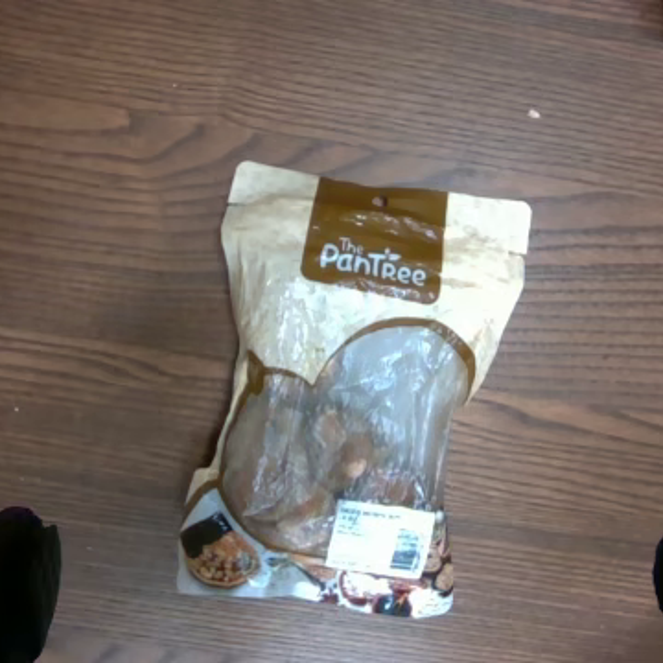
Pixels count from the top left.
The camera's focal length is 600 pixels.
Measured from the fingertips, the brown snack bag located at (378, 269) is 8 in away.
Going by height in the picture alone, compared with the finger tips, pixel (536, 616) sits lower.
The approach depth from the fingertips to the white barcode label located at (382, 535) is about 6 in.
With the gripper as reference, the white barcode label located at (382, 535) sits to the right.
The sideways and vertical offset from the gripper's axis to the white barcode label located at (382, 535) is 1 in to the right and 6 in down.
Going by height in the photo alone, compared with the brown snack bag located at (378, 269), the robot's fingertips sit lower.
